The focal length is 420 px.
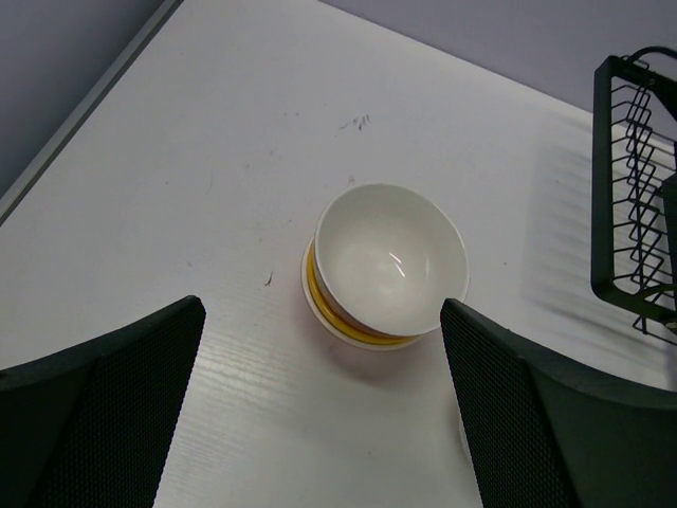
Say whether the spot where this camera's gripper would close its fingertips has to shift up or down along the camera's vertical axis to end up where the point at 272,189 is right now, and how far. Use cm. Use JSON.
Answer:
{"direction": "up", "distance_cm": 8.3}

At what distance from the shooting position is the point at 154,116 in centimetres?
41.4

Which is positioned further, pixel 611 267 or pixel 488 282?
pixel 488 282

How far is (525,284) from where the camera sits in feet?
1.373

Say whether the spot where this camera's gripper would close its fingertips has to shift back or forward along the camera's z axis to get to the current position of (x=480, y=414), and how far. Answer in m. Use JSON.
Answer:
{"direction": "back", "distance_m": 0.042}

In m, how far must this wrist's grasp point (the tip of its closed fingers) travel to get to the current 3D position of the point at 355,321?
0.121

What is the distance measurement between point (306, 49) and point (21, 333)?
1.349 feet

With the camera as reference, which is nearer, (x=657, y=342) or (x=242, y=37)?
(x=657, y=342)

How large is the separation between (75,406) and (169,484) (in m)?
0.257

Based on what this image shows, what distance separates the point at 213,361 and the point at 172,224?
0.422 ft

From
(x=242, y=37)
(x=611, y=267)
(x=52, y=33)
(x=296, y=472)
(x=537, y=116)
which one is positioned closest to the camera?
(x=611, y=267)

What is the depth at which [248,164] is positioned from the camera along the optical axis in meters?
0.411

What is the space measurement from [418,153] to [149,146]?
0.915 ft

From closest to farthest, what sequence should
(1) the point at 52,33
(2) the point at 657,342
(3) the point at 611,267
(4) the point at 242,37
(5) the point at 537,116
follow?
(3) the point at 611,267 → (1) the point at 52,33 → (2) the point at 657,342 → (4) the point at 242,37 → (5) the point at 537,116

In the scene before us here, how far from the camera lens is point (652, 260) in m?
0.462

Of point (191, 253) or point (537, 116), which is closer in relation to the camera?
point (191, 253)

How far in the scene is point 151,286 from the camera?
34.4 centimetres

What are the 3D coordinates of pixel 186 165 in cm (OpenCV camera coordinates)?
(-14.5, -8.8, 39.7)

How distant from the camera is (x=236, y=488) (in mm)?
296

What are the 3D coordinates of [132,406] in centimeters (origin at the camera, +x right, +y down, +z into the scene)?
(-5.0, 3.7, 10.0)

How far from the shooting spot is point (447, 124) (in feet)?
1.605

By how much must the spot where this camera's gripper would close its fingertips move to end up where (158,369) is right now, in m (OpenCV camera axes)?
(-0.043, 0.013, -0.036)

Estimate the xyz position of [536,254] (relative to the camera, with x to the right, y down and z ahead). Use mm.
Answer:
(212, -2, 437)

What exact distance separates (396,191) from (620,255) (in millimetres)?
309

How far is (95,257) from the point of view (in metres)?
0.345

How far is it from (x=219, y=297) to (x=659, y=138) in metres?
0.598

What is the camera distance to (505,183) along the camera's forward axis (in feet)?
1.538
